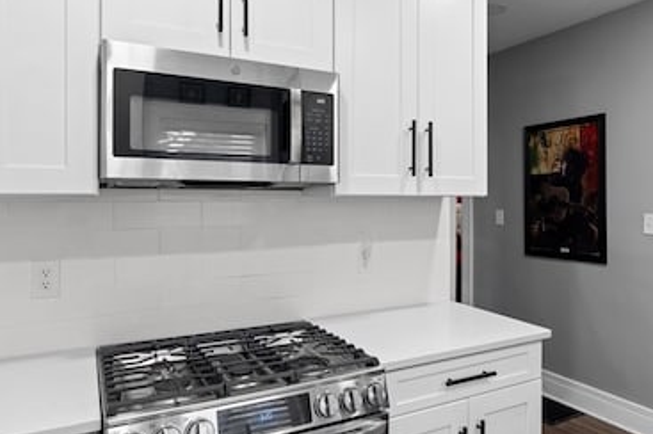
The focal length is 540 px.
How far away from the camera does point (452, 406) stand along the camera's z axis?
1905 mm

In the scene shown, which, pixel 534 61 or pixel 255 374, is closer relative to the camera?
pixel 255 374

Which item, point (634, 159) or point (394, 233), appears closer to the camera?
point (394, 233)

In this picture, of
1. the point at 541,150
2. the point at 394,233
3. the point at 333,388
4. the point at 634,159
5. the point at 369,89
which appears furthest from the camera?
the point at 541,150

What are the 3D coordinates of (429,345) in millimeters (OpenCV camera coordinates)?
(373, 458, 1919)

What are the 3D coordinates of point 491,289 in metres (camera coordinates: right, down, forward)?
(1.37, 0.59, 4.36)

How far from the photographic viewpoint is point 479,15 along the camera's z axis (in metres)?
2.29

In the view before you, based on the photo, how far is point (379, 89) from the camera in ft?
6.84

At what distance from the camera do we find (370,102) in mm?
2065

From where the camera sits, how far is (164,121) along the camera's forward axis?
67.1 inches

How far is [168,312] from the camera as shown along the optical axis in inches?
82.2

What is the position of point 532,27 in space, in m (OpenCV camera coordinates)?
(1.44, -1.32, 3.62)

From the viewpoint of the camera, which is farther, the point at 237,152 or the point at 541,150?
the point at 541,150

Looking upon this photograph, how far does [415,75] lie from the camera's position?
2151mm

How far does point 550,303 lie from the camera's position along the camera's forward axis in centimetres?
379

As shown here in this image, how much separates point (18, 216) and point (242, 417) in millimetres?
1029

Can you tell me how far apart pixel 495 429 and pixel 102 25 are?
191cm

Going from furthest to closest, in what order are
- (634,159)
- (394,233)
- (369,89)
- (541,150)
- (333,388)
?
(541,150) > (634,159) > (394,233) > (369,89) > (333,388)

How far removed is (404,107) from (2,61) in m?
1.33

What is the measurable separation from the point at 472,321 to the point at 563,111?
211 centimetres

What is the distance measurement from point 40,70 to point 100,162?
30 centimetres

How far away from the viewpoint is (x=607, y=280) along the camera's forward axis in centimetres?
338

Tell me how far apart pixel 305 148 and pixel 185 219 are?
0.56 metres
